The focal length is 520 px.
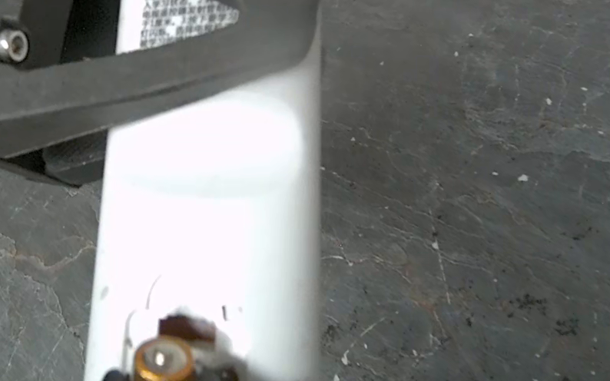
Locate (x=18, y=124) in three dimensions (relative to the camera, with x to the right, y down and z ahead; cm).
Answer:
(-5.9, -1.2, 9.5)

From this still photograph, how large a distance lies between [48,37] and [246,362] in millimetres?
78

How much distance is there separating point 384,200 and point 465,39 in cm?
16.5

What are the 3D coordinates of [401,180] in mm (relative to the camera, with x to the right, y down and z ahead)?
(64, -10, 410)

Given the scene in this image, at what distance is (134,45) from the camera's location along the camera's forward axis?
114mm

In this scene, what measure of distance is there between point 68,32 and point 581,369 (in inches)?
13.00

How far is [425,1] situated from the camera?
0.50 metres

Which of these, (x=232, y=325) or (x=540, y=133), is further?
(x=540, y=133)

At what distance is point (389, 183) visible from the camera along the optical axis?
1.340ft

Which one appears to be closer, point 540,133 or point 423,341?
point 423,341

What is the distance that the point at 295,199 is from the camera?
108 millimetres

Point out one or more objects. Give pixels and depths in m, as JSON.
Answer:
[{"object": "battery", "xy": [160, 369], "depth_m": 0.083}]

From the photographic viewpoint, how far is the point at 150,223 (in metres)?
0.11

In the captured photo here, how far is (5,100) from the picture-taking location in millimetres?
94

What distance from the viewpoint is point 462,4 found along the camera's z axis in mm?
494

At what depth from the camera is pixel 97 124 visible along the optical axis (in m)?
0.10

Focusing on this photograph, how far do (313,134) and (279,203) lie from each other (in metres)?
0.02
